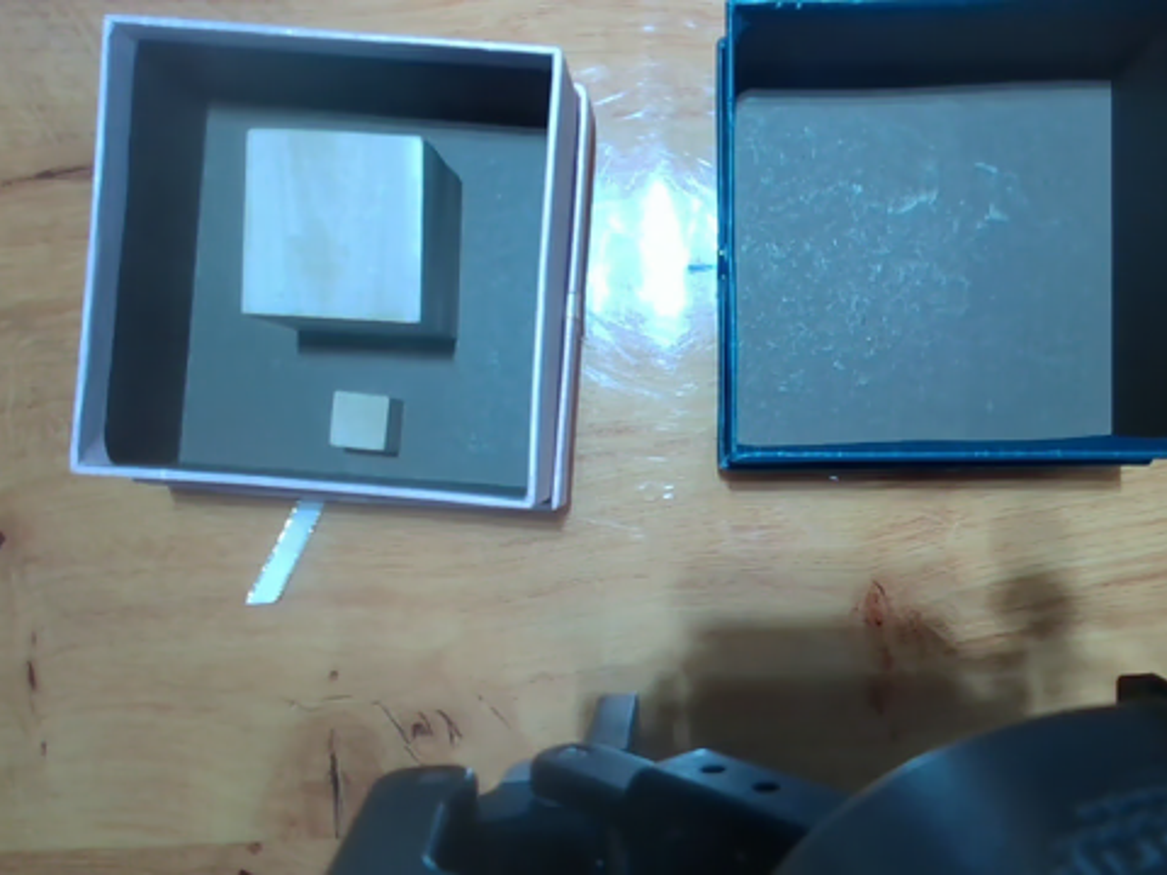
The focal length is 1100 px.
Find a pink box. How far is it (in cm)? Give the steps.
Location: (98, 295)
Opposite edges: (91, 246), (585, 283)
Size in pixels = sqrt((585 - 91)^2 + (283 - 246)^2) = 495 px
Real size: about 16.0 cm
Distance = focal length * real size / size in pixels = 1100 * 16.0 / 495 = 35.6 cm
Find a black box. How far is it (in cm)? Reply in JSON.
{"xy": [1165, 244], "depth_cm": 36.5}
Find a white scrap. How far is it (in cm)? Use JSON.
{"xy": [283, 557], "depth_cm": 42.5}
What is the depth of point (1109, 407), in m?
0.42
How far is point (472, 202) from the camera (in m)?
0.42
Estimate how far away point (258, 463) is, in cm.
41.8
